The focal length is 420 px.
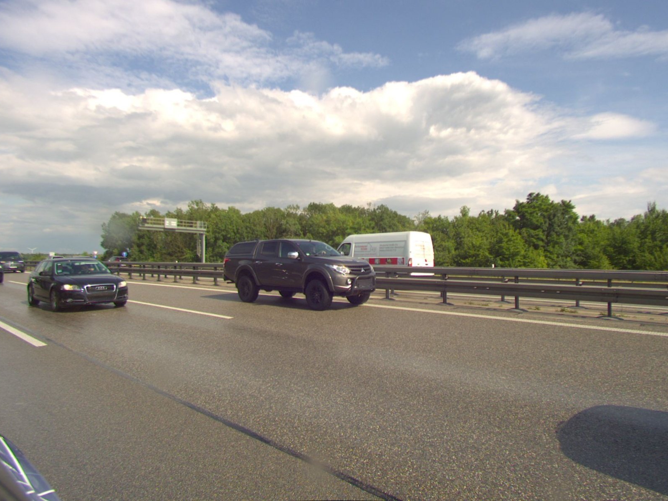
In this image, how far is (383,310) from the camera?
1066 cm

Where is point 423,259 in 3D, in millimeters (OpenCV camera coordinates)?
(3550, 334, 16544)

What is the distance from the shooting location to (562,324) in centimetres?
807

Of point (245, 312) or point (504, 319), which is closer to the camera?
point (504, 319)

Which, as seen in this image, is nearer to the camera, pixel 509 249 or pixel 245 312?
pixel 245 312

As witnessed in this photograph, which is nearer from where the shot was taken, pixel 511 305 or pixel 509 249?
pixel 511 305

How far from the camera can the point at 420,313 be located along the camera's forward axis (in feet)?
32.3

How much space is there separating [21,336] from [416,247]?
13.0 m

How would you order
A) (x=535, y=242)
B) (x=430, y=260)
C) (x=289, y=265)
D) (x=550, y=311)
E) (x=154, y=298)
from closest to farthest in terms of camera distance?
(x=550, y=311)
(x=289, y=265)
(x=154, y=298)
(x=430, y=260)
(x=535, y=242)

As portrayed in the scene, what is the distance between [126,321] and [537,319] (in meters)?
8.92

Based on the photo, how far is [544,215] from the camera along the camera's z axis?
5601 centimetres

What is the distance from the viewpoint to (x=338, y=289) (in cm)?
1059

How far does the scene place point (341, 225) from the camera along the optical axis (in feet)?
178

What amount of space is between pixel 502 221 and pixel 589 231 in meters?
14.1

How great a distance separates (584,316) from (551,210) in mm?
53728

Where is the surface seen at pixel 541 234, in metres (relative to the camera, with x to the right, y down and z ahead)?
(27.35, -2.12, 54.31)

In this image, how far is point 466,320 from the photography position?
28.4 ft

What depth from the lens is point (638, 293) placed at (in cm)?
838

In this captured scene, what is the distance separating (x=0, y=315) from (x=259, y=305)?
6.44 meters

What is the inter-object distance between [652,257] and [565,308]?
41187 mm

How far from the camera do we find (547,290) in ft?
31.5

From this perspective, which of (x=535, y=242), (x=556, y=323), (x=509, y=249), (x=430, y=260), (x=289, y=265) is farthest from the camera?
(x=535, y=242)

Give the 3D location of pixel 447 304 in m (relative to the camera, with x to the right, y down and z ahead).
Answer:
(3.13, 1.46, 11.45)
